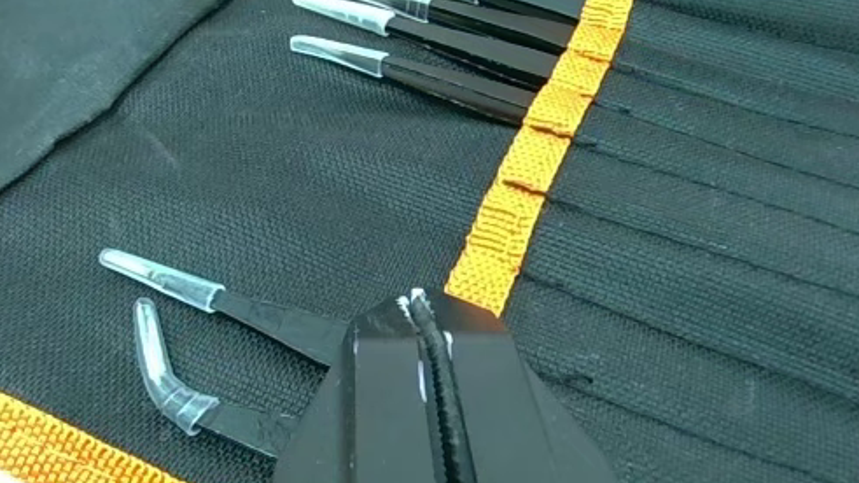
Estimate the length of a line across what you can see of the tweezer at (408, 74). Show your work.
Real size ≈ 5.5 cm
Opposite edges: (290, 41), (527, 109)
Size in the image = √((527 - 290)² + (109 - 41)²) = 247 px
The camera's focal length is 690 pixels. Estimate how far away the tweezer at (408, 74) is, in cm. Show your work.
Distance from the camera = focal length × real size / size in the image = 690 × 5.5 / 247 = 15.4 cm
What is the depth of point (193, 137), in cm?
13.9
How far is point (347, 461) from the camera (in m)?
0.07
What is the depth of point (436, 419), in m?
0.07
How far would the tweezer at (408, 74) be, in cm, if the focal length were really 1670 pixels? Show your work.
Distance from the camera = focal length × real size / size in the image = 1670 × 5.5 / 247 = 37.2 cm
